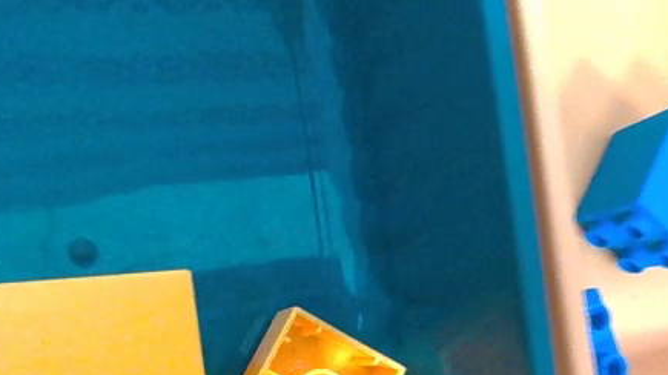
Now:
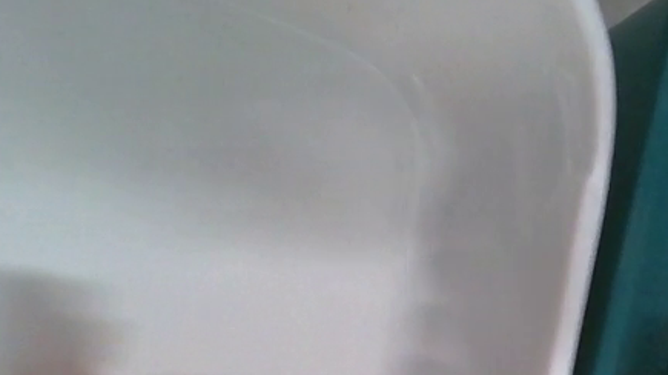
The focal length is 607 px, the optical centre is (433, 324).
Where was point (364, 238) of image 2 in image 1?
out of view
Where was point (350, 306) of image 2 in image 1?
out of view
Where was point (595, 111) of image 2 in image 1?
out of view
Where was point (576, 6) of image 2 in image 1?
out of view
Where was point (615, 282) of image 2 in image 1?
out of view
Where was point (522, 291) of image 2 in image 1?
out of view
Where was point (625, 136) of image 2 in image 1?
out of view
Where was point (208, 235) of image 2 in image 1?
out of view
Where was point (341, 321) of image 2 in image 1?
out of view
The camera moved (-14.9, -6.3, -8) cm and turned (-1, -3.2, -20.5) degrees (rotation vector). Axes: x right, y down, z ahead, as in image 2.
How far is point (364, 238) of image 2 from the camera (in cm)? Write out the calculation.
In image 1: out of view, so can't triangulate
Depth ≈ 17.4 cm
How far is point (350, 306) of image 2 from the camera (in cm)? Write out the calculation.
In image 1: out of view, so can't triangulate
Depth ≈ 17.5 cm
